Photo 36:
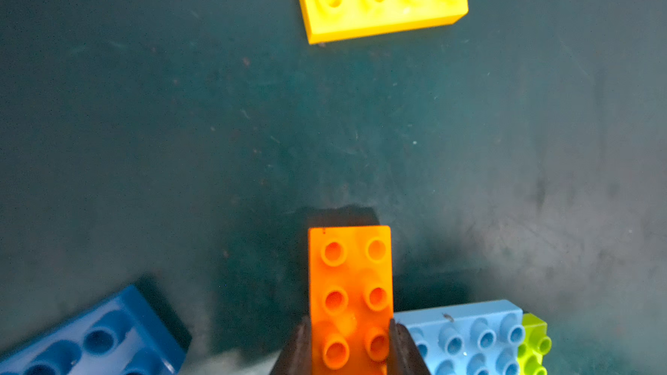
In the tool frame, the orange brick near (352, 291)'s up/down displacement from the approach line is 2.1 centimetres up.
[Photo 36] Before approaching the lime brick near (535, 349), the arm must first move 8.6 centimetres right and 2.4 centimetres down.
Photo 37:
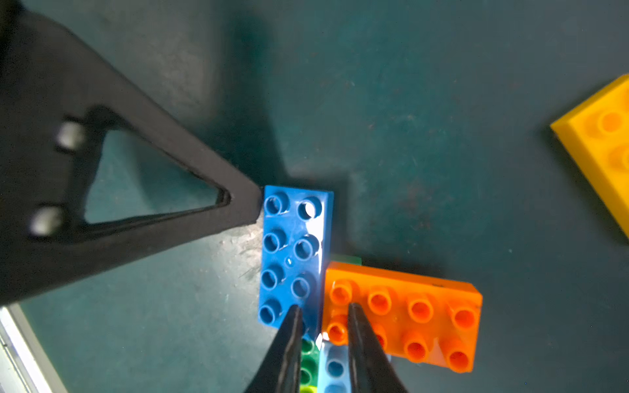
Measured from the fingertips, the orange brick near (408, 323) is 3.8 centimetres away.
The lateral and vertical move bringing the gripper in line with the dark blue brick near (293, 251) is 1.0 centimetres left and 2.5 centimetres up.
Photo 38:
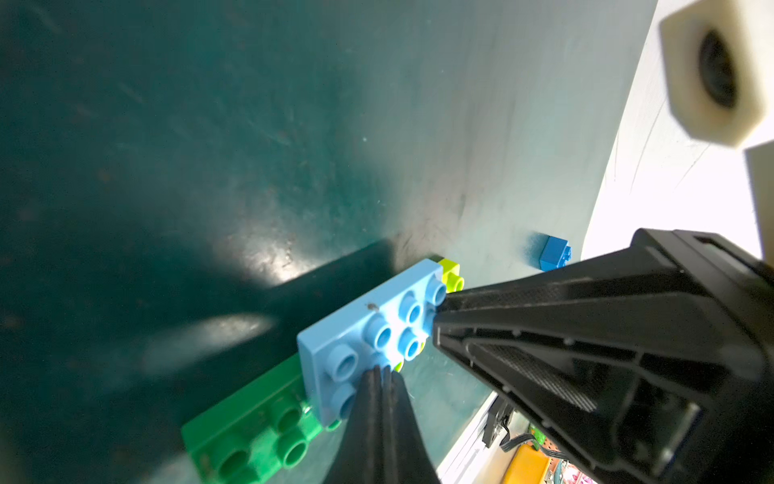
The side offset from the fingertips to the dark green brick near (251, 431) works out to 3.7 centimetres left.
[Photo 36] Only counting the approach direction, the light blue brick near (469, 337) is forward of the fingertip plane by 0.5 centimetres.
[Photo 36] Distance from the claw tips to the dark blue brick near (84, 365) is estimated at 8.2 centimetres.
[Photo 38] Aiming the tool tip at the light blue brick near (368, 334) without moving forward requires 0.5 centimetres left and 2.1 centimetres up.
